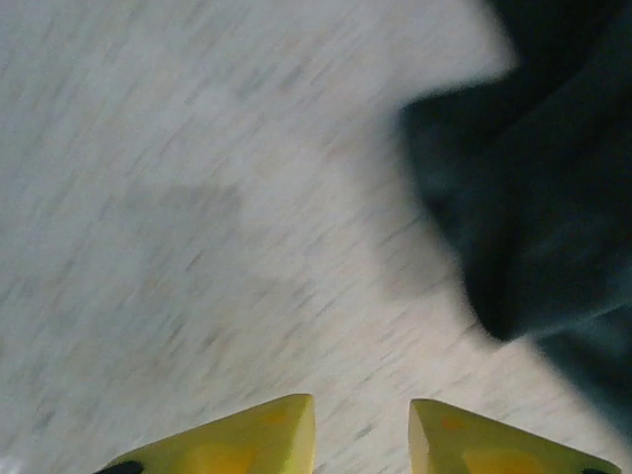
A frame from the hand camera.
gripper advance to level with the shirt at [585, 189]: 9 centimeters
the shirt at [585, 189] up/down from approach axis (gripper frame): 2 centimeters up
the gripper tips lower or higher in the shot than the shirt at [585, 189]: lower
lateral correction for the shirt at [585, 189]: right
